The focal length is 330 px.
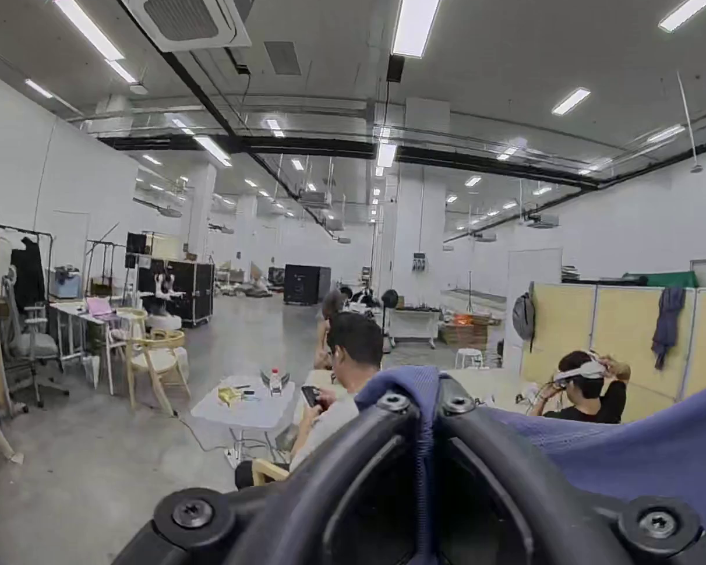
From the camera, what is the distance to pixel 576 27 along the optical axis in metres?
3.123

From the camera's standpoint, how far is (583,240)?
8.102 metres

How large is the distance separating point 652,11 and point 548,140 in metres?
4.608

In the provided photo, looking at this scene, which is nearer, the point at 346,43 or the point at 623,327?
the point at 623,327

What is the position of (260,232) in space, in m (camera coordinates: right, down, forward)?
(-2.541, -1.271, 8.797)

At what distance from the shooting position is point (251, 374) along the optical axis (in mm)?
4212

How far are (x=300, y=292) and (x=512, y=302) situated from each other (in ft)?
20.750

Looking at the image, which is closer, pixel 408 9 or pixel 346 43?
pixel 408 9

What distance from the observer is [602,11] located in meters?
2.602

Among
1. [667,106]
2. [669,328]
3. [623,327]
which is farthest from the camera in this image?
[667,106]

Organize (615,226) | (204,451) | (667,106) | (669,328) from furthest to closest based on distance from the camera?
(615,226) > (667,106) > (204,451) > (669,328)

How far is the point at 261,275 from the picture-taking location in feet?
29.091

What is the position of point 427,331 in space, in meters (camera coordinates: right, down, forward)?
(1.422, 0.965, 6.310)

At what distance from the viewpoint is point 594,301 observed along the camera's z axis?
7.010 feet

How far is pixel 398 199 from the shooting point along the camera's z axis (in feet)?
21.278

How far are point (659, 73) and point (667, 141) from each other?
2.583 meters

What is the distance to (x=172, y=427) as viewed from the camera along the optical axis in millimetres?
2444

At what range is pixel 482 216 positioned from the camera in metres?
8.263

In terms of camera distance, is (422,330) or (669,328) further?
(422,330)

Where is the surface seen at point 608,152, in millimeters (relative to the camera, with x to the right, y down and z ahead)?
(6745, -3393, 6526)

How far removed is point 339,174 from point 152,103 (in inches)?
204.34

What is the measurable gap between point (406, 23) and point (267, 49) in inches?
170.51

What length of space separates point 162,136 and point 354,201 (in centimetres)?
487.4
